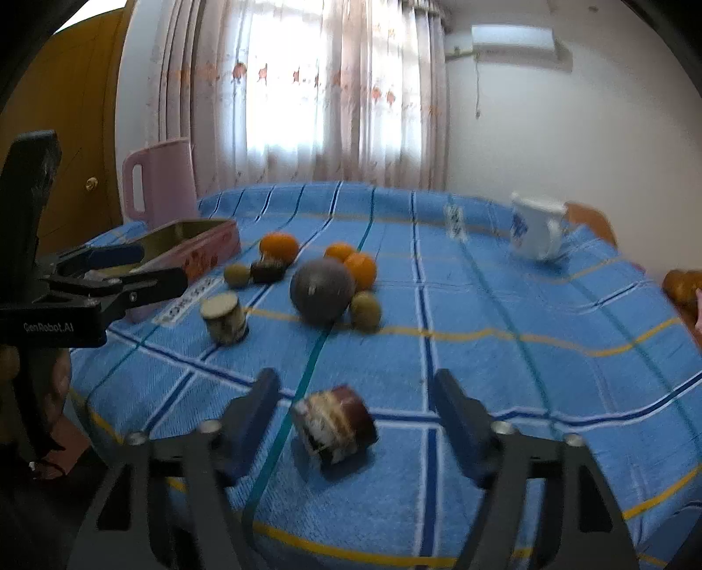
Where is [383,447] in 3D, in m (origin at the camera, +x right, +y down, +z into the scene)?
(0.014, 0.072, 0.120)

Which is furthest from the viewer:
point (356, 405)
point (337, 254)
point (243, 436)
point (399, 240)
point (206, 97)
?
point (206, 97)

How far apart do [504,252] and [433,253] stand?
13.6 centimetres

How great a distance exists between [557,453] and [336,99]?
165.8 centimetres

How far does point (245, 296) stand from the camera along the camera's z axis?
9.66 inches

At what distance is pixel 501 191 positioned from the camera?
2034 millimetres

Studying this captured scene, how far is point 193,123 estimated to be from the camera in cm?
82.3

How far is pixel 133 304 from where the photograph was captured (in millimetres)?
100

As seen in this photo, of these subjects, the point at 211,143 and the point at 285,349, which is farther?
the point at 211,143

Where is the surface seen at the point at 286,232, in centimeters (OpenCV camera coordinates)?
(-11.1, -11.4, 42.3)

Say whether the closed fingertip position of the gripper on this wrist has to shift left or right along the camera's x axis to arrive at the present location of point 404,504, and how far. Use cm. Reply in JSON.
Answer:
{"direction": "right", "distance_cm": 2.1}

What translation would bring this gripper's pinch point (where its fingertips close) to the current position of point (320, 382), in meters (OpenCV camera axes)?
(-0.022, 0.013, 0.029)

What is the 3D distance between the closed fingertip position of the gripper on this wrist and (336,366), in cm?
4.3

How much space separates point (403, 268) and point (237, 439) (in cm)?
26.6

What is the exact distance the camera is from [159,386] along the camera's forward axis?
142 mm

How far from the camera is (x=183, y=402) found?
134 millimetres

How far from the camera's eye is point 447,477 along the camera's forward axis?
0.336 feet

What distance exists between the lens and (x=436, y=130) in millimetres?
1959

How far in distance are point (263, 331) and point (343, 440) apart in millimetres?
123

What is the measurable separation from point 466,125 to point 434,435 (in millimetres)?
2716

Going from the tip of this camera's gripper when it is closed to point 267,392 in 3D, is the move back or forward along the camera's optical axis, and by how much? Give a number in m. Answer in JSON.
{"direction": "back", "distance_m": 0.036}

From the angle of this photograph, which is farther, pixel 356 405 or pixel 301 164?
pixel 301 164

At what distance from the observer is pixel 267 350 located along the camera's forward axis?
18.1 cm

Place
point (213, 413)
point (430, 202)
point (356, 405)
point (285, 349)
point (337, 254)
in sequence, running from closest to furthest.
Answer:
1. point (356, 405)
2. point (213, 413)
3. point (285, 349)
4. point (337, 254)
5. point (430, 202)

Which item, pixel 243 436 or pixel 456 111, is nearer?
pixel 243 436

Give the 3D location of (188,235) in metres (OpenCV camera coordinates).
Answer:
(-0.277, -0.111, 0.379)

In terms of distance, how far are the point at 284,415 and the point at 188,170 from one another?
59.1cm
